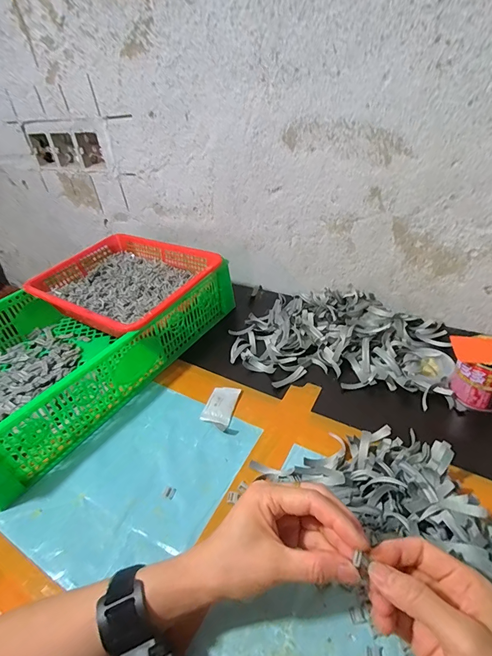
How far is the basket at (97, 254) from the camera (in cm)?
65.9
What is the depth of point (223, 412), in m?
0.492
